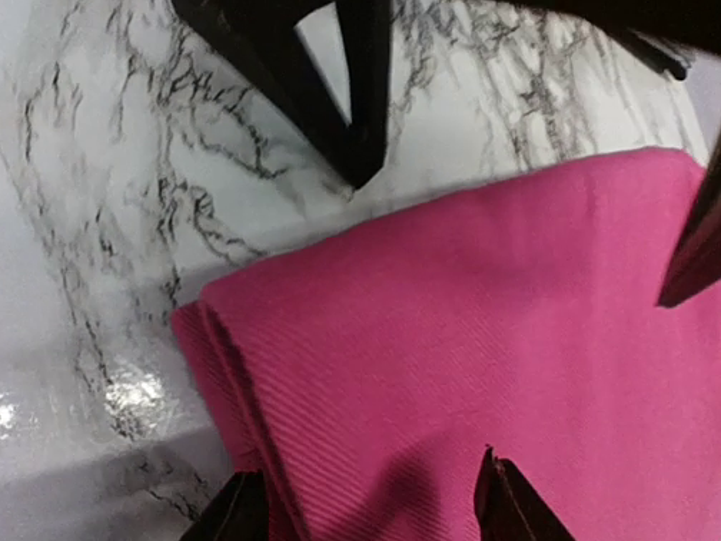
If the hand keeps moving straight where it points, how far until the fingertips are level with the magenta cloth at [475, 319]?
~4.4 centimeters
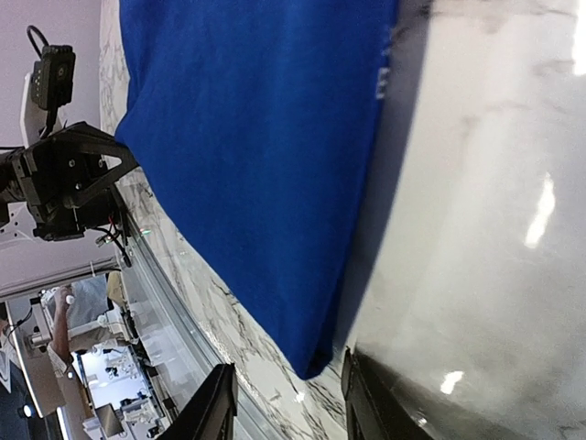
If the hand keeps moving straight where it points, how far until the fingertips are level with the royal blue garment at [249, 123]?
~4.3 centimeters
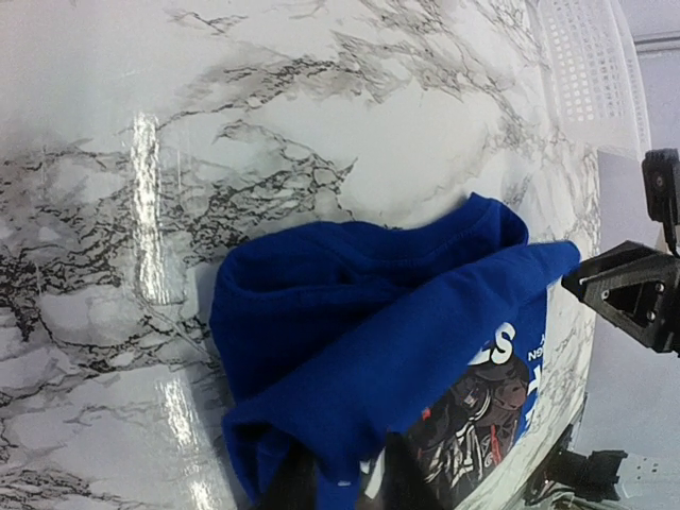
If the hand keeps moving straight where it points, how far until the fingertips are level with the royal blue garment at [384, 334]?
~3.9 centimeters
